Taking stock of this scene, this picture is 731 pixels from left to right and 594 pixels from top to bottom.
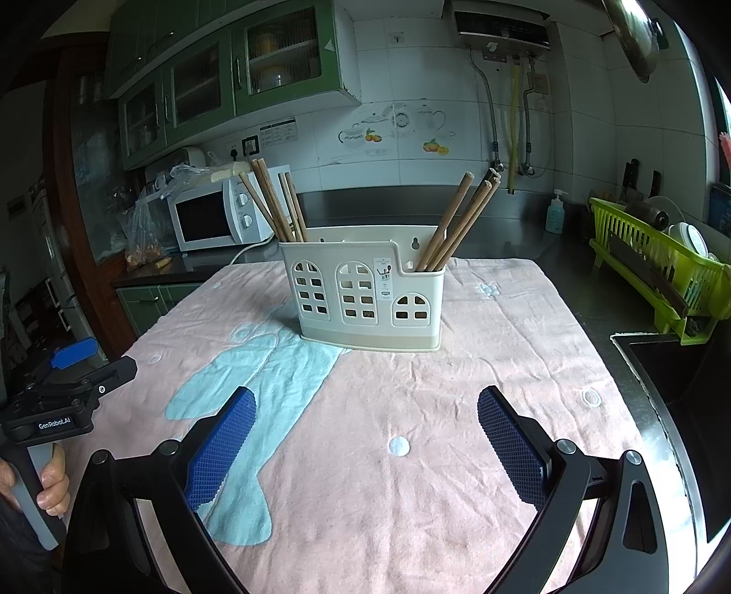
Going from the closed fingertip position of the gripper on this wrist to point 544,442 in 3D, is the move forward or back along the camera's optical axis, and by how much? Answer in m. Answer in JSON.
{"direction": "back", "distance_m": 0.063}

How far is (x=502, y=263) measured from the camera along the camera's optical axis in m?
0.552

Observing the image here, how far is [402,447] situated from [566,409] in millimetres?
183

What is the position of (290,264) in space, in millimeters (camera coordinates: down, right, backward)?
(-56, -89, -330)

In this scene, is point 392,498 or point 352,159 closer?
point 392,498

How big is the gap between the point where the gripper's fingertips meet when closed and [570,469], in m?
0.095

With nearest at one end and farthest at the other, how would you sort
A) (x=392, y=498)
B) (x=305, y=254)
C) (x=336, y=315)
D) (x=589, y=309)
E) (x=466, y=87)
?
(x=392, y=498) < (x=305, y=254) < (x=336, y=315) < (x=589, y=309) < (x=466, y=87)

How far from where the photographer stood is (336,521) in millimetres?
177

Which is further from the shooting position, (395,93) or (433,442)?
(395,93)

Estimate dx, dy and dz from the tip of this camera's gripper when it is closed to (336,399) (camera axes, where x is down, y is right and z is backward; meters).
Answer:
(0.058, -0.032, -0.164)

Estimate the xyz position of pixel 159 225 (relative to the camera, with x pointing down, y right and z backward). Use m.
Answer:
(-0.395, -0.939, -0.995)

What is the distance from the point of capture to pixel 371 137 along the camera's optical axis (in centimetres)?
94.9

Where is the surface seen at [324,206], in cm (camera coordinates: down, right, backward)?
(-43.7, -16.7, -111.7)

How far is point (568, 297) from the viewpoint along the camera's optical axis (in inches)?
17.55

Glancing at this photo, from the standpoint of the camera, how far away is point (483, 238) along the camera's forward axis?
763 mm

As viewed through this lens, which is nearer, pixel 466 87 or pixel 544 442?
pixel 544 442

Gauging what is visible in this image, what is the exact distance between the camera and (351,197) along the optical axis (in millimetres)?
1079

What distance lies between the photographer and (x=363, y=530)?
16.9 cm

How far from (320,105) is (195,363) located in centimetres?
94.9

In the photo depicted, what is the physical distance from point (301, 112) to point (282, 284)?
2.663 ft

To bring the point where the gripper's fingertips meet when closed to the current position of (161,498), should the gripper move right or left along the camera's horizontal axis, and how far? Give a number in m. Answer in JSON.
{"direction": "left", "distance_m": 0.050}

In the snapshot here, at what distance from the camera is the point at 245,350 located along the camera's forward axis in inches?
14.87

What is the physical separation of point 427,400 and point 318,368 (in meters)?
0.138

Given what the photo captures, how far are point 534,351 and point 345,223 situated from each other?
2.801ft

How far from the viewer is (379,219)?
1.036m

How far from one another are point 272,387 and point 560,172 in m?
1.169

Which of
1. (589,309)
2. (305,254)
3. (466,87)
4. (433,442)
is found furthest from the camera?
(466,87)
